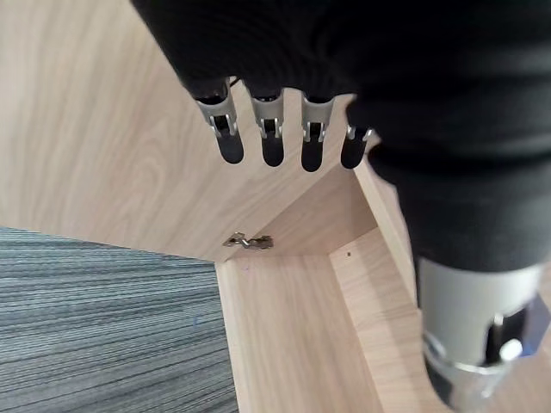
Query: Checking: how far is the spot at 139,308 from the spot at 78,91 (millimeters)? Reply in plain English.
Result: In the real scene, the spot at 139,308 and the spot at 78,91 are separated by 330 millimeters, point to point.
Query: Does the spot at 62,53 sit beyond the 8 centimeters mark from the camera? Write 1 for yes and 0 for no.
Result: 1
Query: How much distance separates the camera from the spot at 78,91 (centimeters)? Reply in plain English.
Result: From the viewpoint of this photo, the spot at 78,91 is 21.0 centimeters away.
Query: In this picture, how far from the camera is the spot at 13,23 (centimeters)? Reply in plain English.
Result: From the lens, the spot at 13,23 is about 16.7 centimeters away.
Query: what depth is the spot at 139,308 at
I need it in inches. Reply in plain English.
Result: The distance from the camera to the spot at 139,308 is 16.8 inches.
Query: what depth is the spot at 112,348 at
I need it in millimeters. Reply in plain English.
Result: The estimated depth of the spot at 112,348 from the camera is 386 millimeters.
